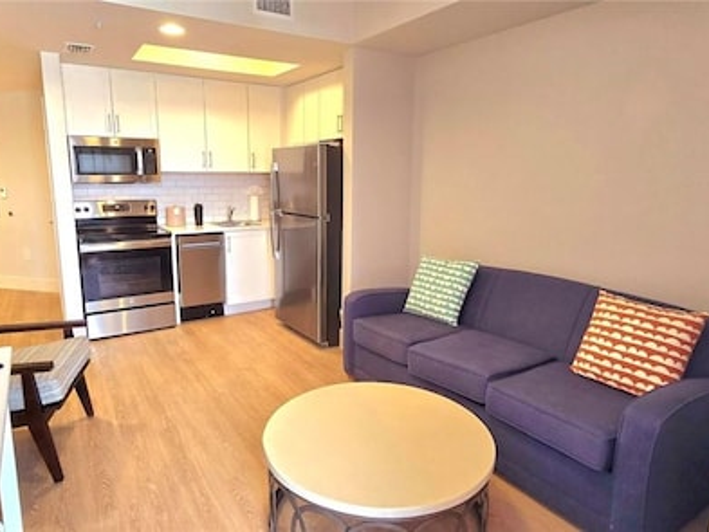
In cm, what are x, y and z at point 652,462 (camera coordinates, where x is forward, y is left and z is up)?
(176, -100, -66)

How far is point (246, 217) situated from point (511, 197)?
9.78 feet

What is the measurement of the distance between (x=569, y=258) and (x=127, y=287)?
134 inches

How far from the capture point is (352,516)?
1.50 metres

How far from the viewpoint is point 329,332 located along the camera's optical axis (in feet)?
13.3

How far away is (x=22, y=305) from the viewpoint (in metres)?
5.04

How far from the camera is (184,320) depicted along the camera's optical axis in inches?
180

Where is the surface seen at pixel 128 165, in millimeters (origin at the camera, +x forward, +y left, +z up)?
(4273, 1991, 889)

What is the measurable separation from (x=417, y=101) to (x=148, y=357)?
2820 millimetres

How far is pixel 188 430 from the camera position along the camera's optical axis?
2.67 meters

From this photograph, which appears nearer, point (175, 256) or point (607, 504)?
point (607, 504)

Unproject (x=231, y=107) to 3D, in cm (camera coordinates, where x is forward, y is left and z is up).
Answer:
(471, 118, 152)

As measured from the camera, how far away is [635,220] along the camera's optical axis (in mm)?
2627

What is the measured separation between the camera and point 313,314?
406 centimetres

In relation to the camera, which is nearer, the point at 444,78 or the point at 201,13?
the point at 201,13

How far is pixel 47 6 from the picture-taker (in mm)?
2597

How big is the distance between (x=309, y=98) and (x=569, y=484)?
12.0 ft

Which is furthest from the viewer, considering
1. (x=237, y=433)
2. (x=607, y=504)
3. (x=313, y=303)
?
(x=313, y=303)

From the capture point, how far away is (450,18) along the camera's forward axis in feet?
9.65

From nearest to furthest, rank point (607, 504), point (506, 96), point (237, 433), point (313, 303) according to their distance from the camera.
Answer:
point (607, 504)
point (237, 433)
point (506, 96)
point (313, 303)

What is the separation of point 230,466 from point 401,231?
2282 millimetres

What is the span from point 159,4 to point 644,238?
2847 mm

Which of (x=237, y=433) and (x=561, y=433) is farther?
(x=237, y=433)
